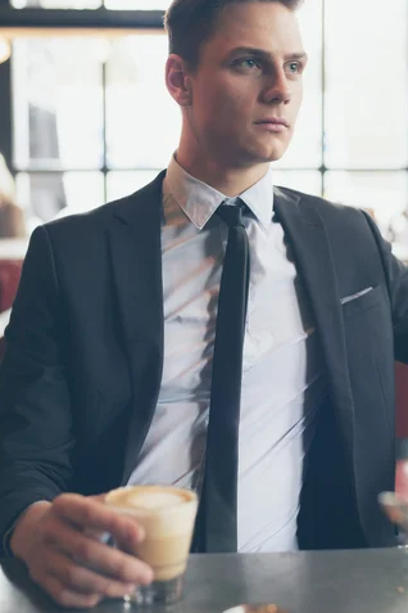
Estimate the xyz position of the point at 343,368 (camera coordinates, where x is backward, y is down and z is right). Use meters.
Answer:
(-1.61, 0.10, 0.23)

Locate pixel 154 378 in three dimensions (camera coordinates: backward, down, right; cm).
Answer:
(-153, 11, -8)

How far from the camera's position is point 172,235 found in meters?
1.71

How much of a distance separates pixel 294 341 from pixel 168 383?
23 cm

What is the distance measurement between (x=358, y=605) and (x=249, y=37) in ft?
3.24

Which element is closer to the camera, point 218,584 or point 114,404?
point 218,584

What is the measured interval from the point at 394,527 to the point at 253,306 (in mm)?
429

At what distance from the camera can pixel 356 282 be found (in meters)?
1.71

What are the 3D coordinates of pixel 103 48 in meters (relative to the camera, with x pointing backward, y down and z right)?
(-6.26, -1.64, -0.64)

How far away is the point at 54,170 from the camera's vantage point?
23.5 feet

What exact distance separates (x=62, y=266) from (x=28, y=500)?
409mm

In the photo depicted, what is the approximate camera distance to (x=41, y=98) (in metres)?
7.10

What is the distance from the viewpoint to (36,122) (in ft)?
23.5

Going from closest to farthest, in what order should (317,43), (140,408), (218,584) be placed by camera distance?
(218,584), (140,408), (317,43)

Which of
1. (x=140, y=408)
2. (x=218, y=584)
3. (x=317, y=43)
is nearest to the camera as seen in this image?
(x=218, y=584)

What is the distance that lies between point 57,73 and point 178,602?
21.0ft

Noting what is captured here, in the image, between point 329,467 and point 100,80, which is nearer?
point 329,467

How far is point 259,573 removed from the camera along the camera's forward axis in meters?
1.13

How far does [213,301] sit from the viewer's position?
1.65m

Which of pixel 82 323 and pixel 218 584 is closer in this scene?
pixel 218 584

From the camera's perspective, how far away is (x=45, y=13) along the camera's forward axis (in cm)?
558

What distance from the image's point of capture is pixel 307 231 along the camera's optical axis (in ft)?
5.70

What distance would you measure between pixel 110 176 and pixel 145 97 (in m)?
0.62
